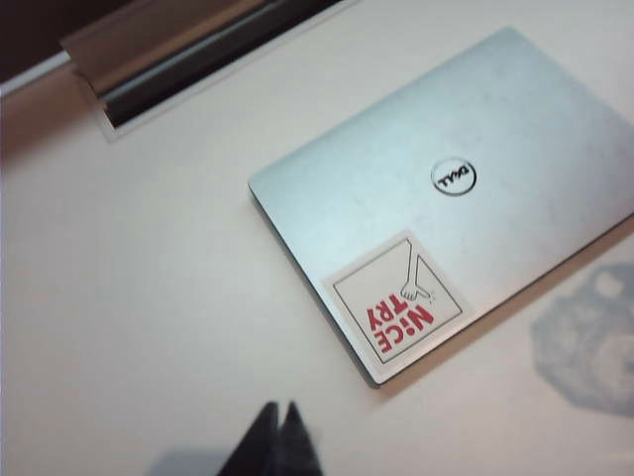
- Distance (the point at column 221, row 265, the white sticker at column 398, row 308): 7 inches
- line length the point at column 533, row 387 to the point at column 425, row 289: 4 inches
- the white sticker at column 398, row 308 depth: 14 inches
